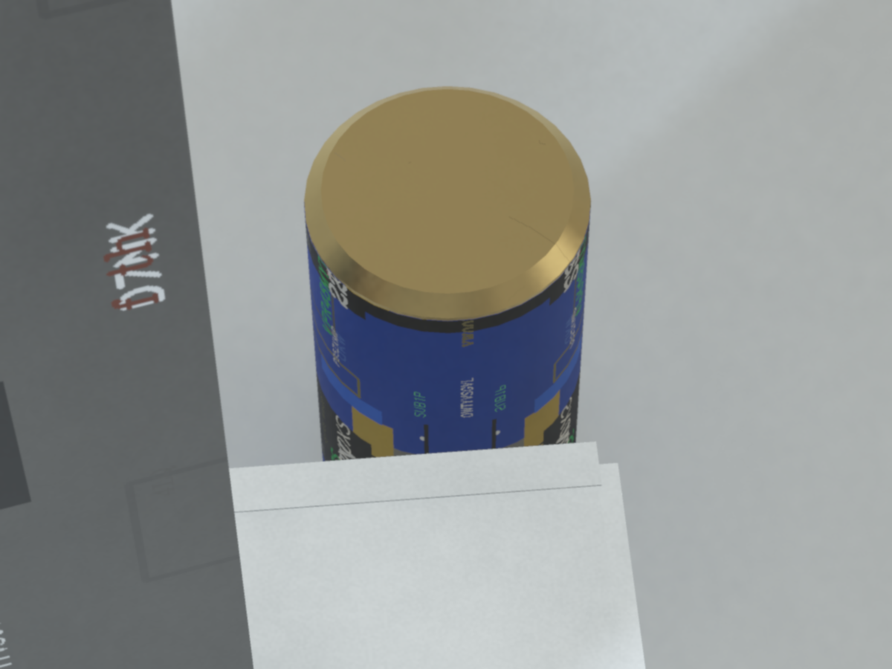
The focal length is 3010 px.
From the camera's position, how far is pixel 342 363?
0.710m

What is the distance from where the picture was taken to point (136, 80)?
12.15 inches

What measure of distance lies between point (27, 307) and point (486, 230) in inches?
13.84

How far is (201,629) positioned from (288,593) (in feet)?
0.415

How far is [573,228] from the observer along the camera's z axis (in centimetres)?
68.4

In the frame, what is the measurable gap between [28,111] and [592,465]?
255 mm

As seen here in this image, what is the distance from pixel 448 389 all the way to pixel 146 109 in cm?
38.8

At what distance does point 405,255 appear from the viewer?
26.70 inches

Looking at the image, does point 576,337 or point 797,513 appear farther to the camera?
point 797,513

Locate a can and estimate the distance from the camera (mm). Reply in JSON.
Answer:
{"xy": [447, 276], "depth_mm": 675}

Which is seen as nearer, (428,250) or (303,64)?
(428,250)

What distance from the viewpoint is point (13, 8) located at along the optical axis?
0.965 feet

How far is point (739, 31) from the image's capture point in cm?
87.0

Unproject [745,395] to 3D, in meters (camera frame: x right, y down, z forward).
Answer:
(0.080, 0.016, 0.801)

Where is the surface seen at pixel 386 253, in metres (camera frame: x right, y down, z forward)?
(-0.013, -0.018, 0.678)

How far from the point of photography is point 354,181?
690mm

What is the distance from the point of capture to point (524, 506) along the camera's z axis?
0.544m

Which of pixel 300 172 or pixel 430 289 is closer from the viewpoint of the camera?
pixel 430 289
